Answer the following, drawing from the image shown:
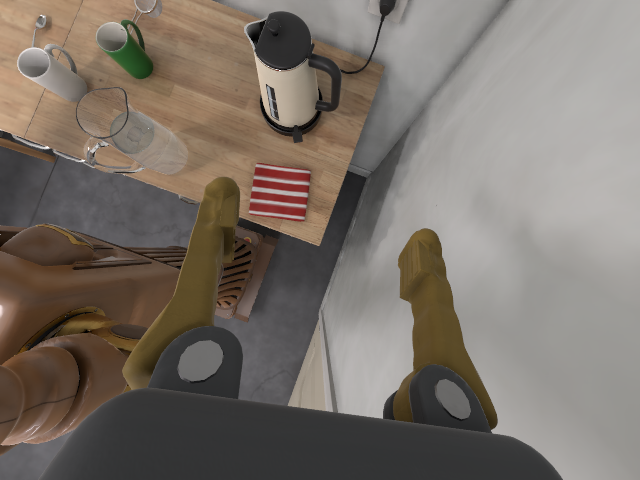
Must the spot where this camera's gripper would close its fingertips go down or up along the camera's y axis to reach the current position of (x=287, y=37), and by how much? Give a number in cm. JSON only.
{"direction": "up", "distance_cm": 38.9}

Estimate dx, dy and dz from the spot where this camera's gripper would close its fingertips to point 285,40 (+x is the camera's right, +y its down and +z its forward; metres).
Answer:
(-0.072, -0.383, 0.306)

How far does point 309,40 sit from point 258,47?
10.2 centimetres

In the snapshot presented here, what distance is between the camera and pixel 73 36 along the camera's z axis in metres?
0.65

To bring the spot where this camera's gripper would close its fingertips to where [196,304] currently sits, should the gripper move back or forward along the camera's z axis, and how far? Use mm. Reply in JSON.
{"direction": "back", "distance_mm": 72}

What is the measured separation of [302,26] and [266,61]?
10.1 cm

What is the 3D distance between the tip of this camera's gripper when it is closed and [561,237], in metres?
0.21

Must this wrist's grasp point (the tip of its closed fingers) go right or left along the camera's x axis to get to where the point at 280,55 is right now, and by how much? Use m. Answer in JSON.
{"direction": "left", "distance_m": 0.082}

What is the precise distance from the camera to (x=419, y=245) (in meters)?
0.12

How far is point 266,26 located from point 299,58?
0.09 meters

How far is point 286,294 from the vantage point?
1.51 m

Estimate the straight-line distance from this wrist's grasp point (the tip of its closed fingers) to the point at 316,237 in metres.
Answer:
0.52

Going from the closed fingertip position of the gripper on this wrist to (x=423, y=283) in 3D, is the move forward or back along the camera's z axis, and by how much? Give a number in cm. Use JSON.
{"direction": "back", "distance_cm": 3.0}

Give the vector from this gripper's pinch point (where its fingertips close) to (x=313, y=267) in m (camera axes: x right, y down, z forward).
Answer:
(-0.048, 0.196, 1.383)

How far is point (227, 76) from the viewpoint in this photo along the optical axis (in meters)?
0.66

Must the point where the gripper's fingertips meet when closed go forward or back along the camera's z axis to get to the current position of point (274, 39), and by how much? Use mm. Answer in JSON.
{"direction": "forward", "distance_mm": 305}

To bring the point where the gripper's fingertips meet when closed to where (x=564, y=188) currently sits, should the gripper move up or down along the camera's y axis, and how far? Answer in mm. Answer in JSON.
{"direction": "up", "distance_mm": 37}

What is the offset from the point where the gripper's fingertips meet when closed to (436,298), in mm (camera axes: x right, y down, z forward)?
(45, 35, -41)

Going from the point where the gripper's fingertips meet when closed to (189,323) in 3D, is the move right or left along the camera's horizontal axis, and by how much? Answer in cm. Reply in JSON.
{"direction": "left", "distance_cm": 3.8}

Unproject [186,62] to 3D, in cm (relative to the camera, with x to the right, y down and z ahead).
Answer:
(-39.3, -52.3, 66.0)
